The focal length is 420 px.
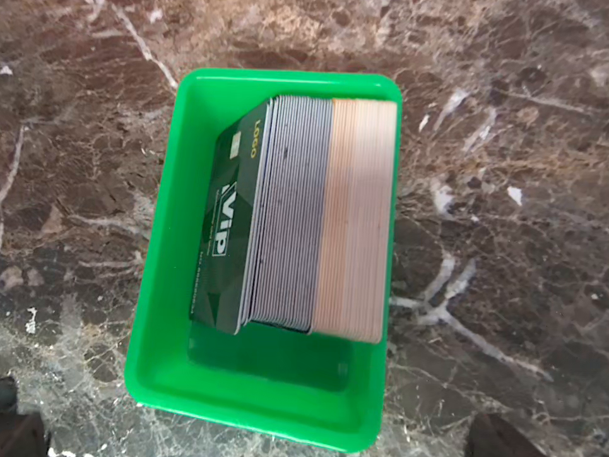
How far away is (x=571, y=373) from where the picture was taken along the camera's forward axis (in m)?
0.19

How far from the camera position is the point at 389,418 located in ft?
0.62

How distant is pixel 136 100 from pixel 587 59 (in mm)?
224

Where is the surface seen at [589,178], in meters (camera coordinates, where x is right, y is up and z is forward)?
(0.122, 0.021, 0.200)

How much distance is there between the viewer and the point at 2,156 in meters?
0.23

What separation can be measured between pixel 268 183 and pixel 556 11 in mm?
164

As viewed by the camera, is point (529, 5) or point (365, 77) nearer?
point (365, 77)

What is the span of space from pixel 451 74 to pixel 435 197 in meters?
0.06

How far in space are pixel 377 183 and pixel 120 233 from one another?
0.13m

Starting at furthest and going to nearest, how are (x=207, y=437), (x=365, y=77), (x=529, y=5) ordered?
(x=529, y=5)
(x=207, y=437)
(x=365, y=77)

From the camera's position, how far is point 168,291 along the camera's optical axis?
0.18m

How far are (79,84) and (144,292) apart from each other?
0.14 meters

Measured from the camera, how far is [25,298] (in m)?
0.21

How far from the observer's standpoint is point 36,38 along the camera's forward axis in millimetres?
238

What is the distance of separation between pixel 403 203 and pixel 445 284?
1.48 inches

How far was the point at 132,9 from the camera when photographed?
235 mm

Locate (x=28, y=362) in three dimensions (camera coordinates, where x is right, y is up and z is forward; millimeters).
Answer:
(-141, -63, 205)

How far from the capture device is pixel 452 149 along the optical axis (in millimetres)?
207

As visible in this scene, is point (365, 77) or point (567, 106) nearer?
point (365, 77)

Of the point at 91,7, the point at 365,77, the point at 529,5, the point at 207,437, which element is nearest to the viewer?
the point at 365,77

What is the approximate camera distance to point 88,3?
0.24 metres

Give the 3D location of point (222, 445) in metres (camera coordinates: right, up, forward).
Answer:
(-0.038, -0.090, 0.193)

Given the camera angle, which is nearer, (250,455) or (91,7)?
(250,455)
